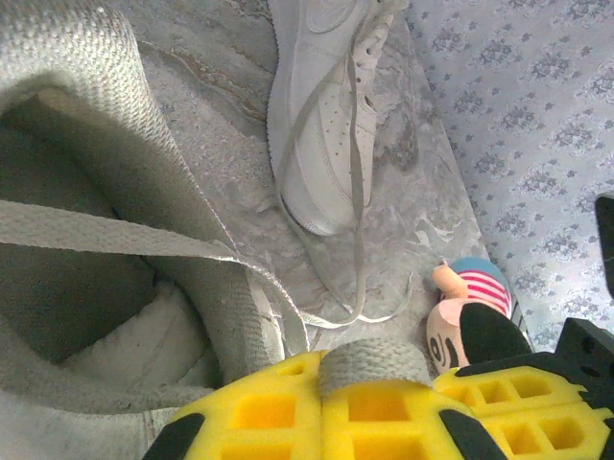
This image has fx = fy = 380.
- How much distance separates the camera from the plush toy located at [471, 322]?
- 13.7 inches, roughly.
- How much farther off is the spot at [237, 98] than the spot at [398, 372]?
- by 8.1 inches
- does the spot at [115, 125] sit further than 1.9 inches away from the lens
True or false?
- true
- Depth of the spot at [430, 136] minus depth of the spot at [93, 127]?
- Roughly 18.5 inches.
- Check whether the distance from the camera to the spot at [373, 170] is below 7.9 inches. True or false?
- false
- Quick one: depth of the spot at [38, 18]?
- Roughly 2.6 inches from the viewpoint.
- What's the straight distance from the plush toy located at [471, 322] over to the spot at [398, 372]?
- That's roughly 12.4 inches.
- Give an estimate of the distance between the spot at [430, 136] and the spot at [237, 98].
- Around 14.7 inches, point to point.
